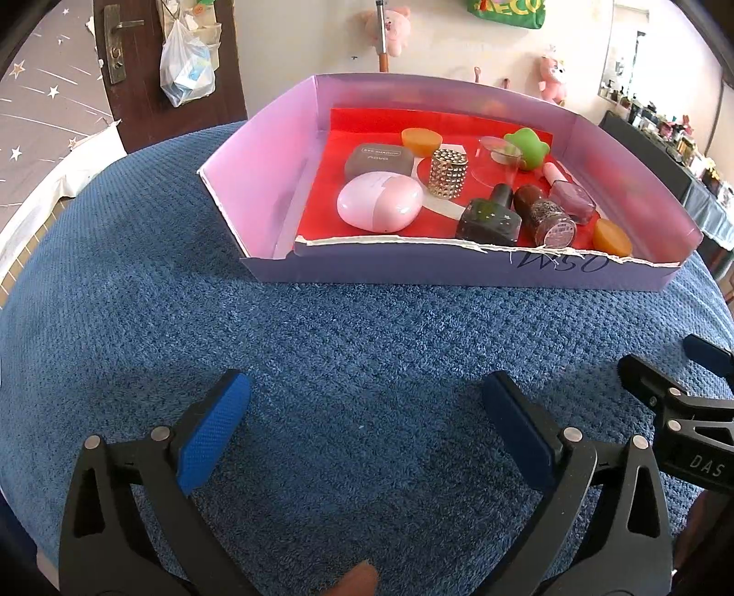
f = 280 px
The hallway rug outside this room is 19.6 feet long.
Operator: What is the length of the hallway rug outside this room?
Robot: The hallway rug is 19.6 feet long.
Operator: distance from camera to the lilac cardboard box located at (270, 184), in millimeters? Format: JSON
Robot: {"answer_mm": 155}
Operator: Is it more than 220 millimetres from the camera to the pink oval case located at (379, 206)? Format: JSON
Robot: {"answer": false}
Operator: Give the depth of the dark nail polish bottle located at (489, 219) relative to the camera. (in millimeters) Format: JSON
Robot: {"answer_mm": 140}
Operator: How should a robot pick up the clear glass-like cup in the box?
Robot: Gently, with a light grip
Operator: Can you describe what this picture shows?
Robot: An open gripper is over a blue textured cloth, facing a purple box with a red interior that holds several small objects, in a room with a dark door and pink plush toys.
Operator: Going by depth from the camera, is the green toy located at (527, 148) the nearer one relative to the blue textured cloth located at (367, 339)? Format: JSON
Robot: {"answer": false}
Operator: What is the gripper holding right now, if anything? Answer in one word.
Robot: Nothing
